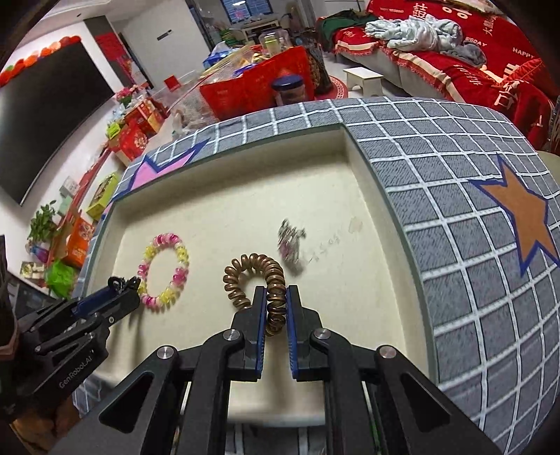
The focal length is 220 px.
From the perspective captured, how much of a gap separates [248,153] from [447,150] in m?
0.215

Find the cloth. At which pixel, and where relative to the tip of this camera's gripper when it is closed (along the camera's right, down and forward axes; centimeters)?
(455, 224), offset (14.4, -4.8, -0.3)

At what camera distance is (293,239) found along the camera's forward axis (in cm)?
14.9

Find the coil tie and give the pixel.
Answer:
(269,279)

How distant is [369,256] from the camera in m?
0.137

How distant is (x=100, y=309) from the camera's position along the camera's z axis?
0.125 meters

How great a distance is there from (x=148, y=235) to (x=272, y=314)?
17.7cm

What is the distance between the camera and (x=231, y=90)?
481 millimetres

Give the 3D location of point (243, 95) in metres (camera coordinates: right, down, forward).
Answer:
(-0.082, -0.389, 0.486)

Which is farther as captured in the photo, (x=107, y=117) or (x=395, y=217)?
(x=107, y=117)

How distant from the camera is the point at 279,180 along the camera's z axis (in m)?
0.194

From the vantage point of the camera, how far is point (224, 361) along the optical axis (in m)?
0.063

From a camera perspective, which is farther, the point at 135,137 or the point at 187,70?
the point at 187,70

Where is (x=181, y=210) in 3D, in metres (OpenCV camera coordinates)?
(-0.098, -0.031, 0.213)

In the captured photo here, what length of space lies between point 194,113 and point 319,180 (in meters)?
0.657

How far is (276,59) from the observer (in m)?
0.467

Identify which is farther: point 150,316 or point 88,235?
point 88,235

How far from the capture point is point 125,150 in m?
1.555

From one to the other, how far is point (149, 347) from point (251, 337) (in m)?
0.129
